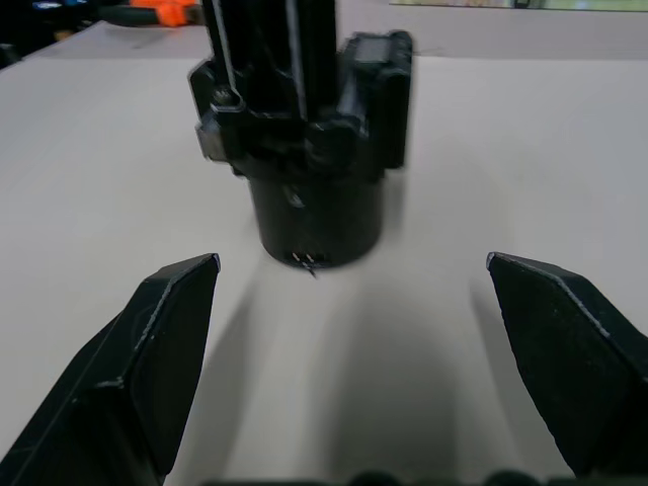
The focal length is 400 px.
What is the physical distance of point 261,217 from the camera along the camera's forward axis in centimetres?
13.7

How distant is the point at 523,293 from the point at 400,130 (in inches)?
1.85

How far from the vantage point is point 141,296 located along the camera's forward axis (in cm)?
7.2

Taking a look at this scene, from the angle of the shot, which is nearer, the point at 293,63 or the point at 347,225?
the point at 293,63

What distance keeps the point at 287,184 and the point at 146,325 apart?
5.8cm

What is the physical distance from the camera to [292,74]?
3.14 inches

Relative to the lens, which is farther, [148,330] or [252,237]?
[252,237]

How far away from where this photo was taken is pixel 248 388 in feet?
0.359

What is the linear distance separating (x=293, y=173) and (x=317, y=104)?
0.024 meters

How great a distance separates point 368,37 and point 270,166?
4.0 centimetres

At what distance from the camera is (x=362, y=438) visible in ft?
0.321

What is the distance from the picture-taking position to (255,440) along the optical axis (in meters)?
0.099

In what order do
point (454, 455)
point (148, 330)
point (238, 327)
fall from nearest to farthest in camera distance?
1. point (148, 330)
2. point (454, 455)
3. point (238, 327)

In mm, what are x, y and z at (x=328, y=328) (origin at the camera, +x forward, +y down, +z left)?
(122, 27, -2)

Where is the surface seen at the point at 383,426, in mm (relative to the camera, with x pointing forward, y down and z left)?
(99, 46, -15)

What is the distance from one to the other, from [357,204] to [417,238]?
3.4cm

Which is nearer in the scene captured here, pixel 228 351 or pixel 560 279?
pixel 560 279

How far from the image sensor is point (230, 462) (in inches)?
3.76

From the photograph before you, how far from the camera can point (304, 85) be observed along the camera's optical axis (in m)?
0.081

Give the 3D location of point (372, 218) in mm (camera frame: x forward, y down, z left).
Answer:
(138, -8, -17)

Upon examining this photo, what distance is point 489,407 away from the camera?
0.100 m

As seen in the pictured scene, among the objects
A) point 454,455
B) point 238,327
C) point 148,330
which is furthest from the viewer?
point 238,327
